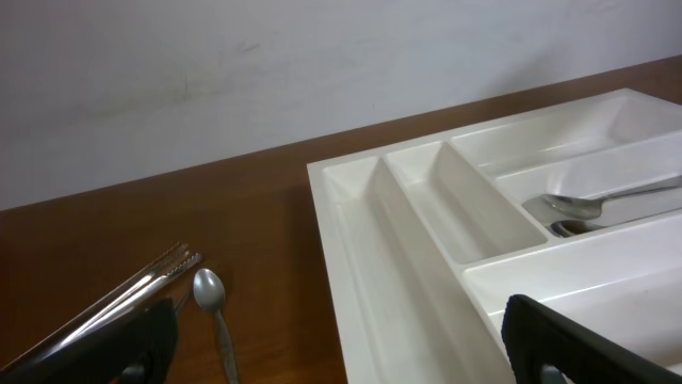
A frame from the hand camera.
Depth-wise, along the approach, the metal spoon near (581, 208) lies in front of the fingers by 9.2 inches.
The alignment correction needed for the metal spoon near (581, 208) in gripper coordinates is 9.5 inches right and 3.7 inches down.
